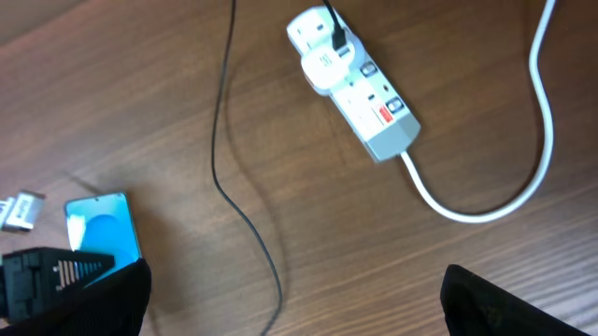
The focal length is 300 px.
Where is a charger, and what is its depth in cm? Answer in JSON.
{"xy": [213, 160], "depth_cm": 40.3}
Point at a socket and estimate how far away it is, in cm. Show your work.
Pixel: (360, 79)
Endpoints: (331, 98), (377, 66)
Apparent size = √((377 - 331)² + (98 - 66)²) = 56 px
True size ≈ 6.9 cm
Distance = focal length × true size / apparent size = 300 × 6.9 / 56 = 37.0 cm
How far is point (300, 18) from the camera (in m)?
0.38
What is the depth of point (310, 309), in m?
0.37
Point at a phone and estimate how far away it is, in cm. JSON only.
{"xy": [103, 229], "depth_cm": 40.2}
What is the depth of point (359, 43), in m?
0.34
